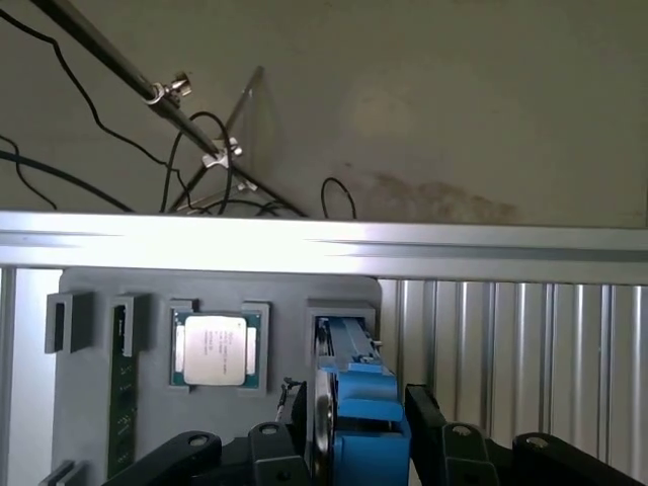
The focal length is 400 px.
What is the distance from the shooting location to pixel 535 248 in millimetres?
266

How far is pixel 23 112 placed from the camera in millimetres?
1102

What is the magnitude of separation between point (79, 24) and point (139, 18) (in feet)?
3.29

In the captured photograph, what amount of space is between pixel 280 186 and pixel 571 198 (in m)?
0.81

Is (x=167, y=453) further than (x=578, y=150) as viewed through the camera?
No

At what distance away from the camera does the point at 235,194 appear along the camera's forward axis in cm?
104.7

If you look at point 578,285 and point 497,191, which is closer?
point 578,285

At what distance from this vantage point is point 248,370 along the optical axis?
0.24m

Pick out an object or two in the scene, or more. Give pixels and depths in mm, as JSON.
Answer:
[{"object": "grey fixture", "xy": [91, 404], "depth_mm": 249}]

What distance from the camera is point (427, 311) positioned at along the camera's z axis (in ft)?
0.87

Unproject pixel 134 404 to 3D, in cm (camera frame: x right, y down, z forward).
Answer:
(-11.8, 9.8, 24.7)

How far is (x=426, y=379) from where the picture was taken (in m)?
0.26

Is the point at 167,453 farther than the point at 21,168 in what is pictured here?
No

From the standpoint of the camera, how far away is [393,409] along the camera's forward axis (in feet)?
0.32

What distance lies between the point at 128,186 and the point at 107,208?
81mm

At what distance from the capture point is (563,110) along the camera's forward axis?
3.671ft

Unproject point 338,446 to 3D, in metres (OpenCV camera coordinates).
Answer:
(0.004, 0.051, 0.102)

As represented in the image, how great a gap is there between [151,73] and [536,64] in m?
1.09
